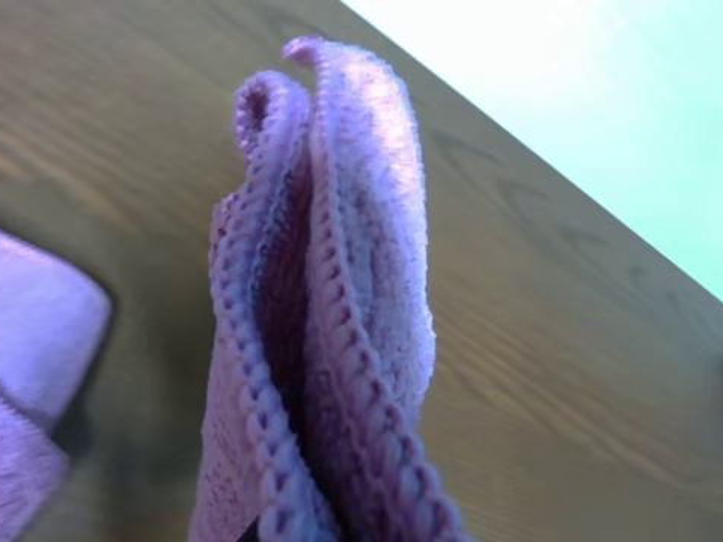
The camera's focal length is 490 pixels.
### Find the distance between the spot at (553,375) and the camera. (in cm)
44.5

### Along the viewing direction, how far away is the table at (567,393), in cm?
44.6

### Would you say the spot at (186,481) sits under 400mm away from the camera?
yes

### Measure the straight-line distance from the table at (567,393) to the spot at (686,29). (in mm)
388

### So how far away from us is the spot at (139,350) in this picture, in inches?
9.7

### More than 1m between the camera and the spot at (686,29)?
no

